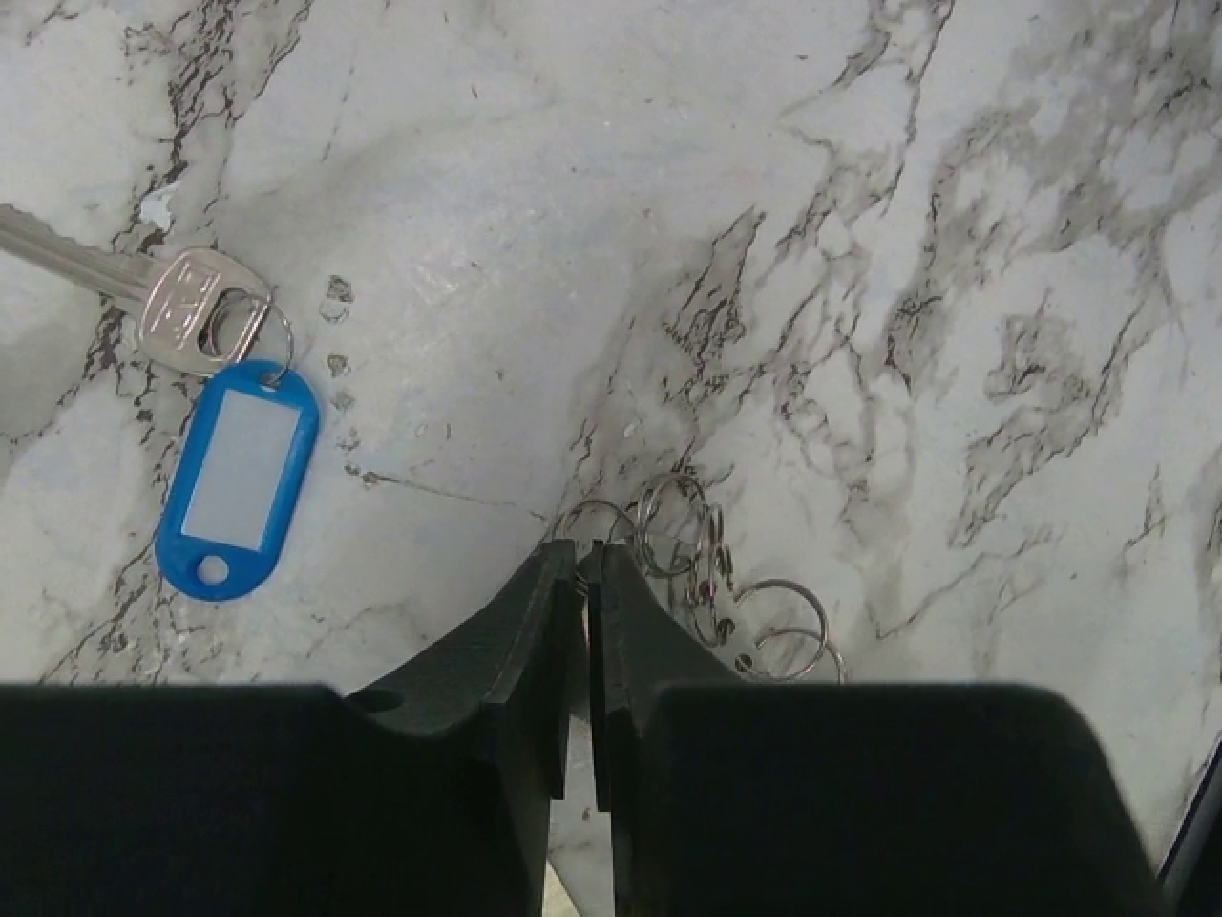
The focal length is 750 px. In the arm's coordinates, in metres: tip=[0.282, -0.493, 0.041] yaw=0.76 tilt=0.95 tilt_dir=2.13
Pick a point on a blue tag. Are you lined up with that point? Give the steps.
Blue tag: at (239, 476)
Where the gripper would land if lowered straight down: (562, 555)
Offset right in the picture ≈ -0.066 m
Offset up in the picture ≈ 0.017 m
Picture right, in the arm's axes = (cos(yaw), sin(yaw)) = (cos(0.76), sin(0.76)) = (0.725, 0.689)
Picture up, in the arm's axes = (-sin(yaw), cos(yaw)) = (-0.689, 0.725)
Move = offset right × picture right + offset up × picture up = -0.066 × (0.725, 0.689) + 0.017 × (-0.689, 0.725) = (-0.060, -0.033) m
New position = tip + move = (0.282, -0.493) + (-0.060, -0.033) = (0.222, -0.526) m
Length of the move = √((-0.060)² + (-0.033)²) = 0.068 m
Lined up (within 0.02 m)? 0.068 ≥ 0.02, so no
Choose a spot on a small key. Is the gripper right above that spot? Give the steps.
Small key: at (172, 297)
Where the gripper would land if lowered straight down: (562, 555)
Offset right in the picture ≈ -0.078 m
Offset up in the picture ≈ 0.052 m
Picture right, in the arm's axes = (cos(yaw), sin(yaw)) = (cos(0.76), sin(0.76)) = (0.725, 0.689)
Picture up, in the arm's axes = (-sin(yaw), cos(yaw)) = (-0.689, 0.725)
Move = offset right × picture right + offset up × picture up = -0.078 × (0.725, 0.689) + 0.052 × (-0.689, 0.725) = (-0.092, -0.016) m
New position = tip + move = (0.282, -0.493) + (-0.092, -0.016) = (0.190, -0.509) m
Length of the move = √((-0.092)² + (-0.016)²) = 0.093 m
Lined up (within 0.02 m)? 0.093 ≥ 0.02, so no
